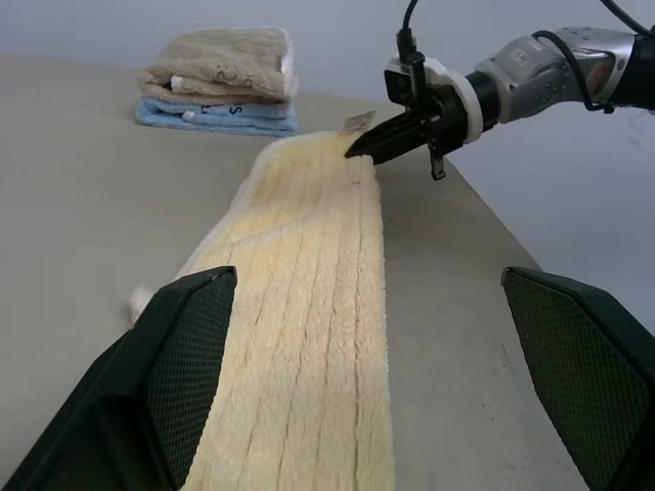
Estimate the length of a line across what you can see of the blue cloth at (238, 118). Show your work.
True span ≈ 15.8 cm
Endpoints: (135, 113), (295, 121)
Apparent span = √((295 − 135)² + (121 − 113)²) = 160 px
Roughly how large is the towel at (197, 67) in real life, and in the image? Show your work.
True span ≈ 14.0 cm
Endpoints: (145, 69), (293, 64)
Apparent span = √((293 − 145)² + (69 − 64)²) = 148 px
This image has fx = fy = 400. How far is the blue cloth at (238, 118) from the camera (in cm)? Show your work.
Depth = focal length × true span / apparent span = 400 × 15.8 / 160 = 39.5 cm
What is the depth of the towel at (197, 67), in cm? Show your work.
Depth = focal length × true span / apparent span = 400 × 14.0 / 148 = 37.8 cm
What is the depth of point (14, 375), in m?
0.15
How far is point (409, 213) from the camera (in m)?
0.31
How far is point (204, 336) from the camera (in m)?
0.08
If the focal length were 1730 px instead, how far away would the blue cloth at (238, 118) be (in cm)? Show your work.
Depth = focal length × true span / apparent span = 1730 × 15.8 / 160 = 170.8 cm
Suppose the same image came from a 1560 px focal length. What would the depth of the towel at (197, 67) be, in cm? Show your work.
Depth = focal length × true span / apparent span = 1560 × 14.0 / 148 = 147.6 cm
